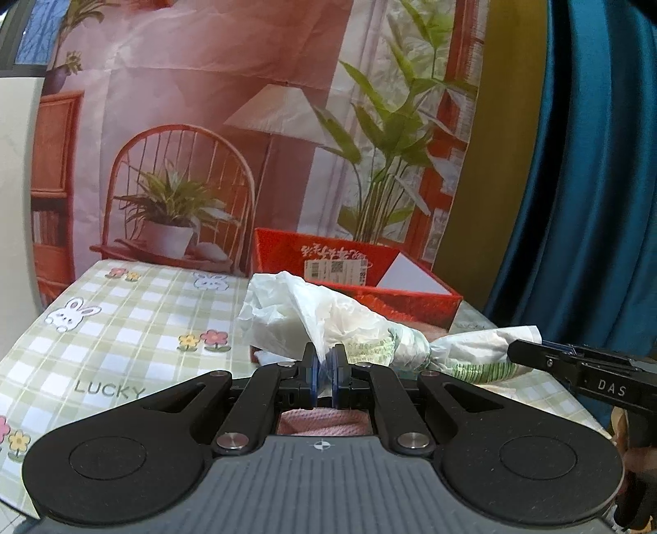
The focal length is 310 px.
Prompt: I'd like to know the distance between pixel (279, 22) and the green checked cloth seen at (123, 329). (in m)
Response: 0.699 m

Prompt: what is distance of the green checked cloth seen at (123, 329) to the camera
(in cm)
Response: 38.1 cm

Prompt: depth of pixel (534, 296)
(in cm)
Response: 63.1 cm

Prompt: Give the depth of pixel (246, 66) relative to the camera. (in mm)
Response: 562 mm

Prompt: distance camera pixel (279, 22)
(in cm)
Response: 51.9 cm

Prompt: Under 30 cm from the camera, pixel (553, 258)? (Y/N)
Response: N

